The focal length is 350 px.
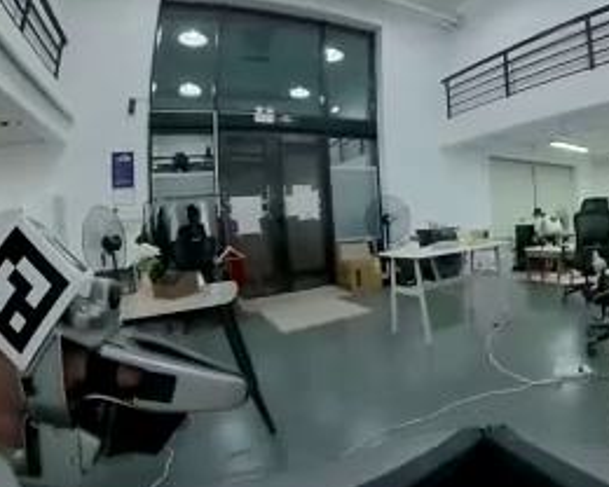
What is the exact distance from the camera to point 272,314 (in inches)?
177.24

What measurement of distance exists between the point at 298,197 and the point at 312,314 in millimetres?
2148

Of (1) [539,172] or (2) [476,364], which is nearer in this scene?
(2) [476,364]

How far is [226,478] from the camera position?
1.528 meters

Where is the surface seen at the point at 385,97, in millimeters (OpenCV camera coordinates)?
(1204, -2486, 5781)

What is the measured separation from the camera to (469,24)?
213.19 inches

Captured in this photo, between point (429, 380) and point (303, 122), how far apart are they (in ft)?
15.193

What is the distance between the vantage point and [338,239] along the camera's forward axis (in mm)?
5844

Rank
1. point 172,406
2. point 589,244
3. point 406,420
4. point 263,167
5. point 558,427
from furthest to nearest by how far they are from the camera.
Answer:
point 263,167 > point 589,244 > point 406,420 > point 558,427 > point 172,406

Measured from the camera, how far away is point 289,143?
568.2cm

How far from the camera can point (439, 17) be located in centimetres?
566.5

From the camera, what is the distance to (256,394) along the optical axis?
183.2cm

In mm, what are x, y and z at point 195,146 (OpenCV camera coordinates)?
(-1571, -1328, 5351)

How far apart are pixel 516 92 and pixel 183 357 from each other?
5.597 metres

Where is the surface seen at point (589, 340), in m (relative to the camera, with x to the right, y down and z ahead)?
(1.823, 0.683, 1.776)

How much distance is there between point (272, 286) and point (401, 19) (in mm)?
5071

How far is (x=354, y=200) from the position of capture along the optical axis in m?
5.935

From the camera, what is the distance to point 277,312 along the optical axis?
180.97 inches

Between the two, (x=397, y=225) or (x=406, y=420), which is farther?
(x=397, y=225)

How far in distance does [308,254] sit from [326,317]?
184.3cm

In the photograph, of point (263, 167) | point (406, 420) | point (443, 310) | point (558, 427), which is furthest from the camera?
point (263, 167)

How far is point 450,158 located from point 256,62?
3.663 m

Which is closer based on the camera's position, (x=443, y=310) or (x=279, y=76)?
(x=443, y=310)
